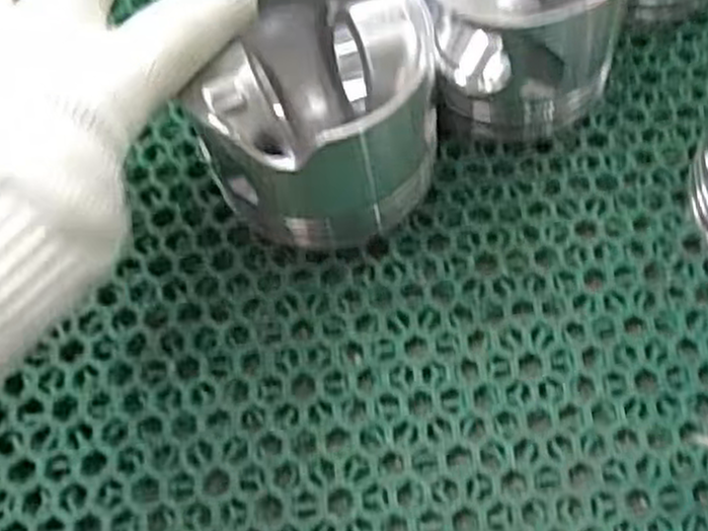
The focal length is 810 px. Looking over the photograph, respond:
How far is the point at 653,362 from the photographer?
290 millimetres

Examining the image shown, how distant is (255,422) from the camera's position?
0.974 feet

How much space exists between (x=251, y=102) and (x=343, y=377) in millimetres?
103

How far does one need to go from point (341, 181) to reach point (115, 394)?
0.113 m

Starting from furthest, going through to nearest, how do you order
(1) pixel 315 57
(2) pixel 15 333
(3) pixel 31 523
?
(1) pixel 315 57, (3) pixel 31 523, (2) pixel 15 333

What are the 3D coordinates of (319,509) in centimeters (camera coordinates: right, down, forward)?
(-1.1, 8.2, 28.2)

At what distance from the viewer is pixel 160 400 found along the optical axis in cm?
30.4

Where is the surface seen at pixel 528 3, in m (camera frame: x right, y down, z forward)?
(0.063, -0.095, 0.286)

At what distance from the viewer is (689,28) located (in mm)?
351

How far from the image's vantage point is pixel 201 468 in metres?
0.292

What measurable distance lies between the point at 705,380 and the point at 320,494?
14.4 cm

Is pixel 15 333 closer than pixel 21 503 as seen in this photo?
Yes

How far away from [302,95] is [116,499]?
6.30 inches

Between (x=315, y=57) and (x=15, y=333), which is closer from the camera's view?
(x=15, y=333)

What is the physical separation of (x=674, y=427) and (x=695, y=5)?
0.200m

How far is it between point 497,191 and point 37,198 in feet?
0.574

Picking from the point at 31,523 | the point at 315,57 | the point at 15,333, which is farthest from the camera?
the point at 315,57

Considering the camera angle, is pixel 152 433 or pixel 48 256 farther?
pixel 152 433

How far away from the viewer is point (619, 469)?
27.5 centimetres

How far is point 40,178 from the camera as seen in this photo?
0.717 ft

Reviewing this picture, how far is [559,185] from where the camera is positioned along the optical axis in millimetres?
324

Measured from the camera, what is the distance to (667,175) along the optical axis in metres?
0.320

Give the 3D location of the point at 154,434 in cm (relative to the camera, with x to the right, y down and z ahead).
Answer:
(-6.8, 5.9, 29.9)
